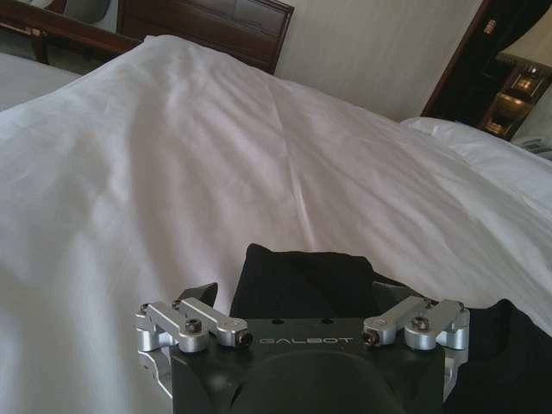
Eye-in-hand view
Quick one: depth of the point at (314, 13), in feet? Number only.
9.3
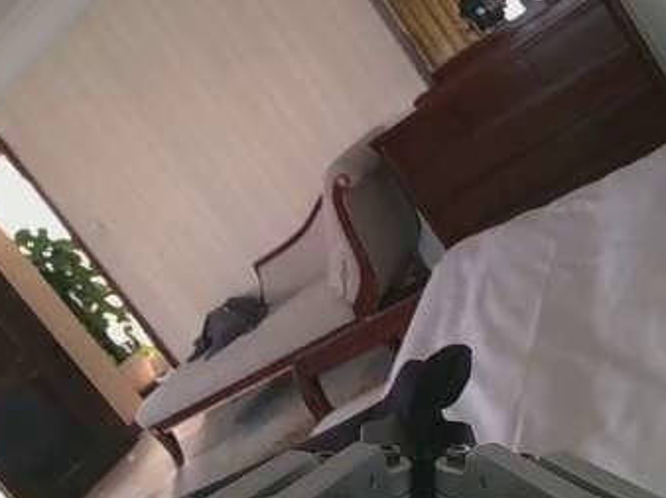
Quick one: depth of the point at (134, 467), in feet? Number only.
15.7
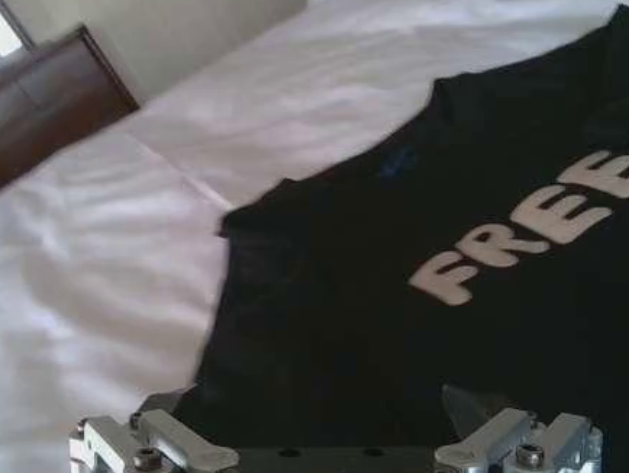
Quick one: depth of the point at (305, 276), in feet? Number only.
1.2
